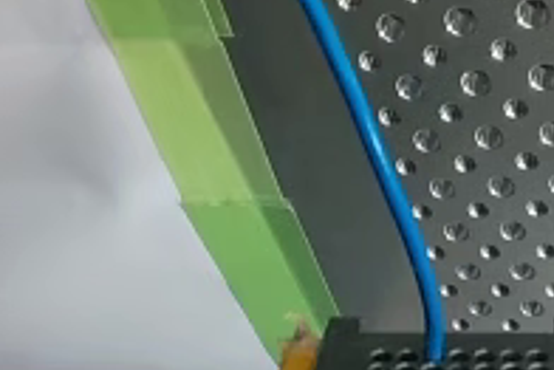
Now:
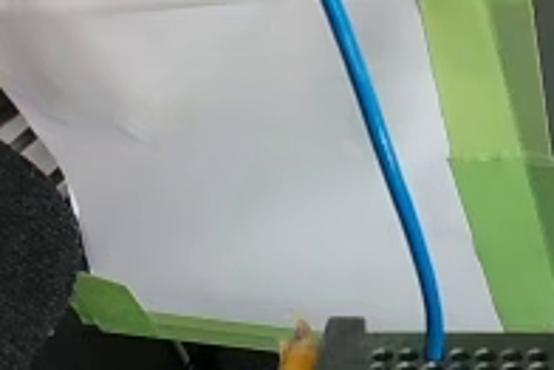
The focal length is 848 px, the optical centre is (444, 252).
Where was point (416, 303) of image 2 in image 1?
[188, 349]
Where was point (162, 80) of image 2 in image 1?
out of view
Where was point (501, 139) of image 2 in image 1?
[228, 183]
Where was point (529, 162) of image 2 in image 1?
[262, 205]
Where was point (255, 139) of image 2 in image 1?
out of view
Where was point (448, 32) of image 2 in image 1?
[148, 77]
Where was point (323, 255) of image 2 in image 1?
[82, 306]
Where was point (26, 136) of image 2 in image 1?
out of view
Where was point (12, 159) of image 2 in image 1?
out of view
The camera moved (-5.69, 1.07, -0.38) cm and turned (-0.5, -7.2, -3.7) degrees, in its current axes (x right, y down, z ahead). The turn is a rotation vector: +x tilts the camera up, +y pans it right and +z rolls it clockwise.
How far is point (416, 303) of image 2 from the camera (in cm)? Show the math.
Same point in image 1: (188, 349)
Lens distortion: small
With the camera's turn undone = (188, 349) rotated by (0.5, 7.2, 3.7) degrees = (295, 326)
Parallax in x = 295 - 416 = -121 px
Pixels from centre = 295 - 444 = -149 px
Depth = (focal length · move right - pixels from centre · move ahead) / parallax = (848 · (-5.69) - (-149) · (-0.38)) / (-121) = (-4825.12 - 56.62) / (-121) = -4881.74 / (-121) = 40.3 cm
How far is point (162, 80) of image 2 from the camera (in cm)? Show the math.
Same point in image 1: out of view, so can't triangulate
Estimated depth ≈ 36.8 cm
